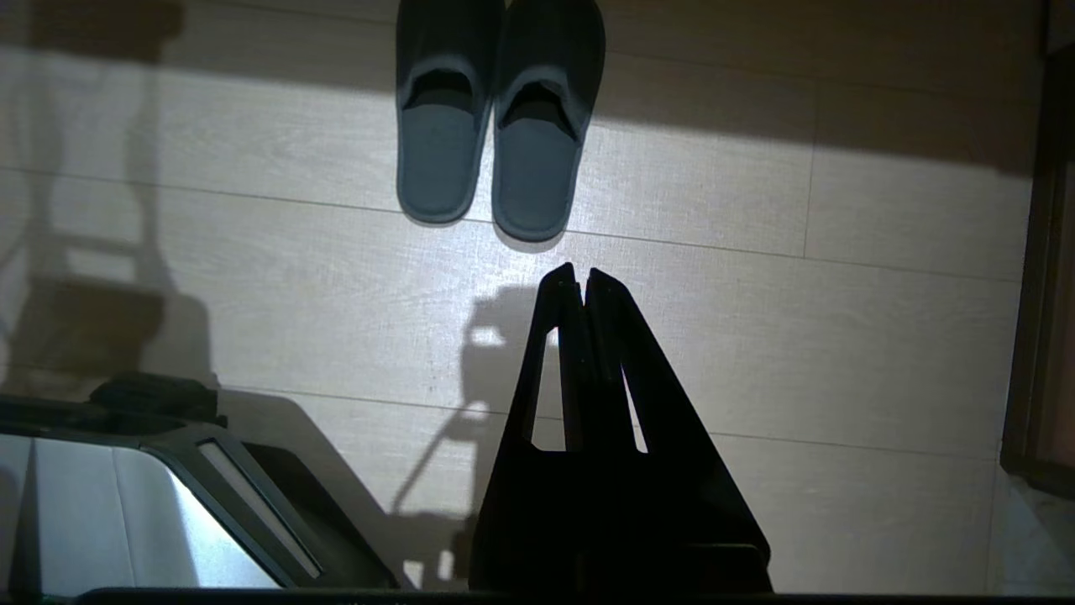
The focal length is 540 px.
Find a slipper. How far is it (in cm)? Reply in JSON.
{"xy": [446, 30], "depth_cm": 50.0}
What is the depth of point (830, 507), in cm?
57.8
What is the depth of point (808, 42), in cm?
58.3
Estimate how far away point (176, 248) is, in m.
0.549
